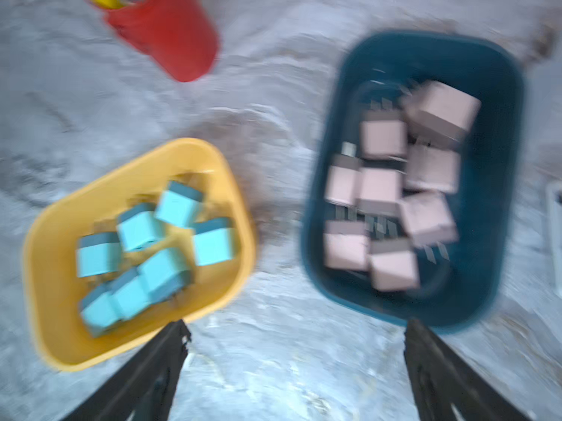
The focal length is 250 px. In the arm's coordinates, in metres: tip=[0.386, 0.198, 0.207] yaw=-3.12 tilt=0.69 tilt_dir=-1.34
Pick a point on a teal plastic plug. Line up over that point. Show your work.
Teal plastic plug: at (179, 207)
Going straight down, the gripper lands at: (330, 280)
Error right in the picture ≈ -0.170 m
Error up in the picture ≈ 0.075 m
Picture right, in the arm's axes = (cos(yaw), sin(yaw)) = (cos(-3.12), sin(-3.12)) = (-1.000, -0.022)
Picture up, in the arm's axes = (-sin(yaw), cos(yaw)) = (0.022, -1.000)
Move = error right * picture right + error up * picture up = -0.170 * (-1.000, -0.022) + 0.075 * (0.022, -1.000) = (0.172, -0.071) m
New position = tip + move = (0.386, 0.198) + (0.172, -0.071) = (0.558, 0.127) m
Distance to move = sqrt(0.172^2 + (-0.071)^2) = 0.186 m
Lined up already (within 0.02 m)? 0.186 >= 0.02, so no
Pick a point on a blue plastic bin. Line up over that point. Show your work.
Blue plastic bin: at (394, 58)
Going straight down, the gripper lands at: (330, 280)
Error right in the picture ≈ 0.074 m
Error up in the picture ≈ 0.214 m
Picture right, in the arm's axes = (cos(yaw), sin(yaw)) = (cos(-3.12), sin(-3.12)) = (-1.000, -0.022)
Picture up, in the arm's axes = (-sin(yaw), cos(yaw)) = (0.022, -1.000)
Move = error right * picture right + error up * picture up = 0.074 * (-1.000, -0.022) + 0.214 * (0.022, -1.000) = (-0.069, -0.216) m
New position = tip + move = (0.386, 0.198) + (-0.069, -0.216) = (0.317, -0.018) m
Distance to move = sqrt((-0.069)^2 + (-0.216)^2) = 0.227 m
Lined up already (within 0.02 m)? 0.227 >= 0.02, so no
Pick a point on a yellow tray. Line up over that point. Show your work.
Yellow tray: at (68, 348)
Going straight down, the gripper lands at: (330, 280)
Error right in the picture ≈ -0.265 m
Error up in the picture ≈ -0.063 m
Picture right, in the arm's axes = (cos(yaw), sin(yaw)) = (cos(-3.12), sin(-3.12)) = (-1.000, -0.022)
Picture up, in the arm's axes = (-sin(yaw), cos(yaw)) = (0.022, -1.000)
Move = error right * picture right + error up * picture up = -0.265 * (-1.000, -0.022) + (-0.063) * (0.022, -1.000) = (0.264, 0.069) m
New position = tip + move = (0.386, 0.198) + (0.264, 0.069) = (0.650, 0.267) m
Distance to move = sqrt(0.264^2 + 0.069^2) = 0.273 m
Lined up already (within 0.02 m)? 0.273 >= 0.02, so no
